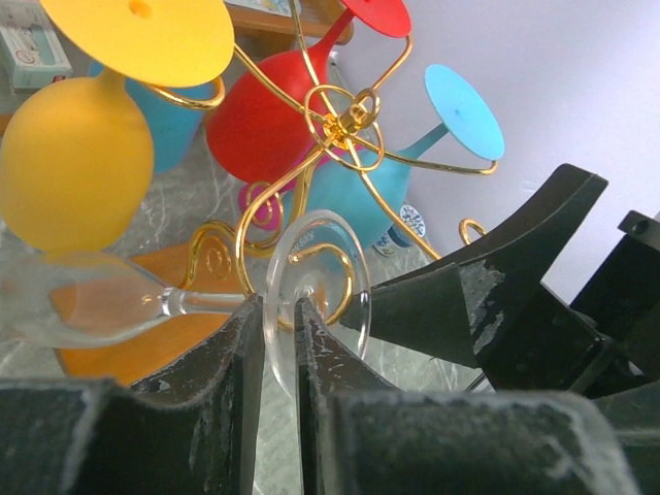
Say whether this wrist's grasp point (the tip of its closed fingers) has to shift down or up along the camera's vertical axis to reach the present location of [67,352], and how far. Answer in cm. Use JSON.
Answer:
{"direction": "down", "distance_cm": 7.4}

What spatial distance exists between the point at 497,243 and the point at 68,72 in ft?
1.577

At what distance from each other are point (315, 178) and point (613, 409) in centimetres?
26.9

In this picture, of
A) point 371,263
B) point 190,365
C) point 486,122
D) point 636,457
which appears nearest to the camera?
point 190,365

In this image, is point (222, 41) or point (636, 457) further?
point (222, 41)

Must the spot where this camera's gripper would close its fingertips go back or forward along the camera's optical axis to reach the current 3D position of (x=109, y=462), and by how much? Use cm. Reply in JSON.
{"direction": "back", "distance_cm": 11.3}

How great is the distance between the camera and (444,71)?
11.90 inches

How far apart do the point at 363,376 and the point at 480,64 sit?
806 millimetres

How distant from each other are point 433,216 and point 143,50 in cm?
78.9

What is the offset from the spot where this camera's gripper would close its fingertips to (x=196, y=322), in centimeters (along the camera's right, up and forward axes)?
(-12.6, -6.1, 31.8)

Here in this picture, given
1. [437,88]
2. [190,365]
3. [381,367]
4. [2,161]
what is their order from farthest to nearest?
[381,367] > [437,88] > [2,161] > [190,365]

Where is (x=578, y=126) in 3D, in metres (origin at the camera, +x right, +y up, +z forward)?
(0.374, 0.183, 0.697)

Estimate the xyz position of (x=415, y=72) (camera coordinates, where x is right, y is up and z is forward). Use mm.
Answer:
(159, 330, 854)

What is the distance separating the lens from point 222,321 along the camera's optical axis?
19.12 inches

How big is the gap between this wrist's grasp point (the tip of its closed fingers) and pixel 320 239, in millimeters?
32

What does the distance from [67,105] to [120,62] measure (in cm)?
7.5

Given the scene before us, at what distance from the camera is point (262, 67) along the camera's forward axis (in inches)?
13.27

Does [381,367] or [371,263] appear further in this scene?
[371,263]

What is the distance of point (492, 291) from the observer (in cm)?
19.5

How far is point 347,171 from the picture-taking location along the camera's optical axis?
336 millimetres

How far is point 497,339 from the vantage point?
0.207m

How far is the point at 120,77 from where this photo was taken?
19.7 centimetres

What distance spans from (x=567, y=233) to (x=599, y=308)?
0.108 feet

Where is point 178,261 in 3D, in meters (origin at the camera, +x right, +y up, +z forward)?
(-0.167, -0.015, 0.482)

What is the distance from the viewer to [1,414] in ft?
0.102

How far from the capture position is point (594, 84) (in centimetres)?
67.3

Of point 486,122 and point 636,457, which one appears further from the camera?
point 486,122
